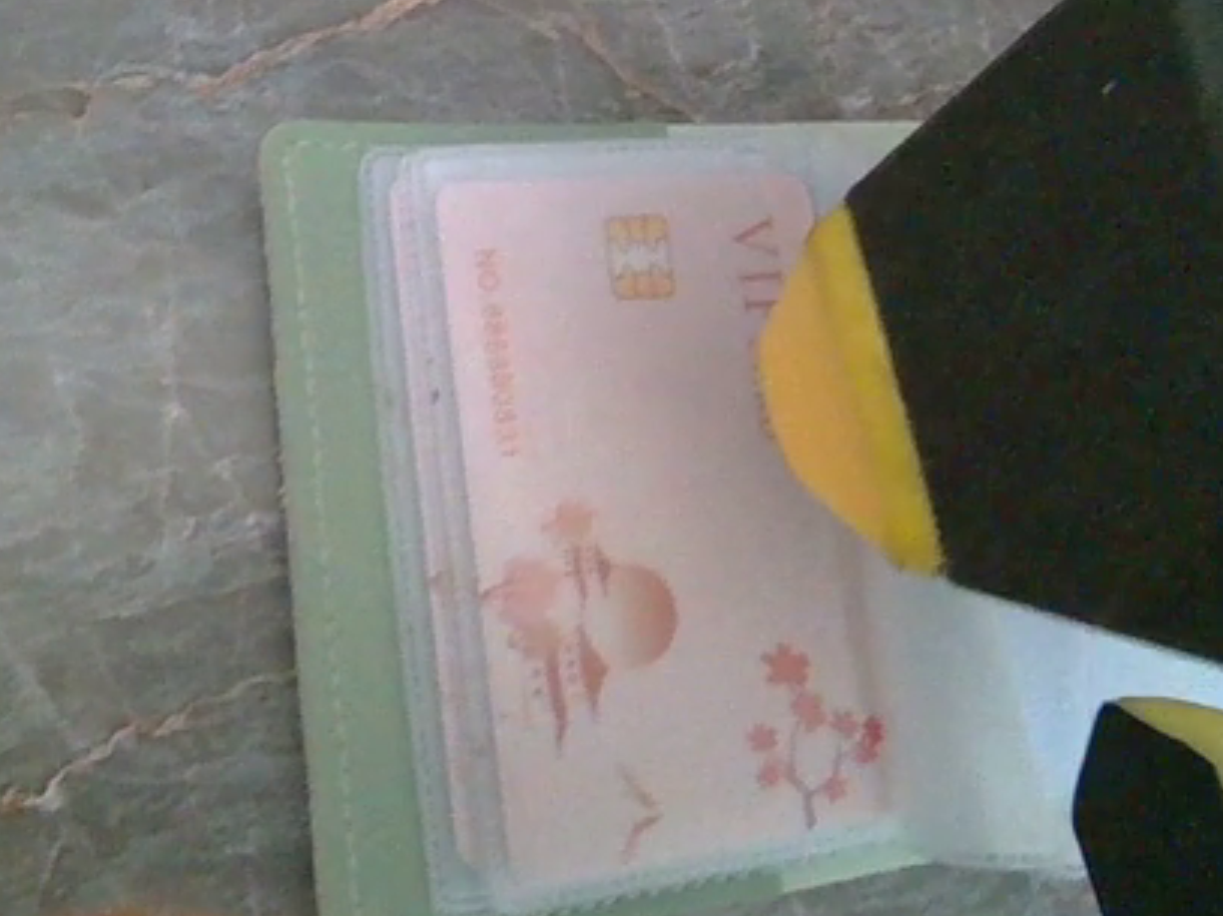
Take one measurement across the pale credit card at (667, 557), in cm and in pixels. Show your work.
Real size ≈ 8.9 cm
Edge pixels: (627, 170), (699, 866)
Size in pixels = √((699 − 627)² + (866 − 170)²) = 700 px
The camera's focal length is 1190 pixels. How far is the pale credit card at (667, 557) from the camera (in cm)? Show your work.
Distance = focal length × real size / size in pixels = 1190 × 8.9 / 700 = 15.1 cm
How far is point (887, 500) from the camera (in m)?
0.106
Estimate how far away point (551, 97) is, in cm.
17.2
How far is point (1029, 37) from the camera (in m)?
0.092
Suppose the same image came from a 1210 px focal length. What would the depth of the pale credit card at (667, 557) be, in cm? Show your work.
Distance = focal length × real size / size in pixels = 1210 × 8.9 / 700 = 15.4 cm
